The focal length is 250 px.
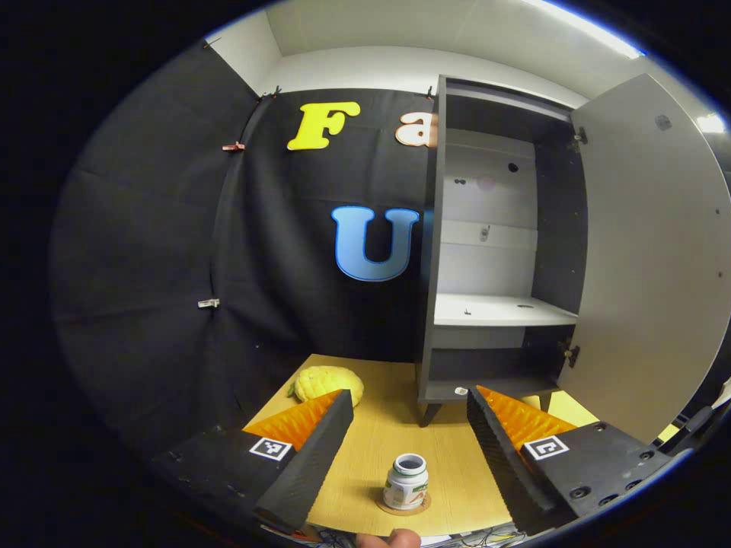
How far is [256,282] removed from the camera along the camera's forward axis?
0.937 metres

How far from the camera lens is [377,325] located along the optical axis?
3.039 feet

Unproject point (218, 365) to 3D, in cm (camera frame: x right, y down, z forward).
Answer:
(-66.2, 43.5, 84.8)

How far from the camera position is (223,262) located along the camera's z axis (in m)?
0.890

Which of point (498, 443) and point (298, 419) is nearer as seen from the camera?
point (498, 443)

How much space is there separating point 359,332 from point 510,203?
772mm

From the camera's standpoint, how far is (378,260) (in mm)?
908

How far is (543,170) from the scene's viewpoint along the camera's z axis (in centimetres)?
57.0

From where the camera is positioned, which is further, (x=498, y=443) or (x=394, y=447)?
(x=394, y=447)

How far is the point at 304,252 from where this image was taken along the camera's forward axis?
3.025 ft

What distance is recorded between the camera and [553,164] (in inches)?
19.79

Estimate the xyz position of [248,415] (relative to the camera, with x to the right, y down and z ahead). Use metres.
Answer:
(-0.652, 0.809, 0.958)

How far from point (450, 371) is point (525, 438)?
56.0cm

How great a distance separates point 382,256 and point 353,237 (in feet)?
0.448

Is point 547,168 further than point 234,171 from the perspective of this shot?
No

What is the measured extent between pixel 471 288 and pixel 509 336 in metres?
0.232

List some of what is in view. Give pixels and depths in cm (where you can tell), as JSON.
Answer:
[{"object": "yellow lumpy fruit", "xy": [325, 383], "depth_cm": 56.9}, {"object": "round brown coaster", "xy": [421, 508]}, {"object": "grey cabinet", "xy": [490, 251], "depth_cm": 68.8}, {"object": "wooden table", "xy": [380, 441], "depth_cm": 45.3}]

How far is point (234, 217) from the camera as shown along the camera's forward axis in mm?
891
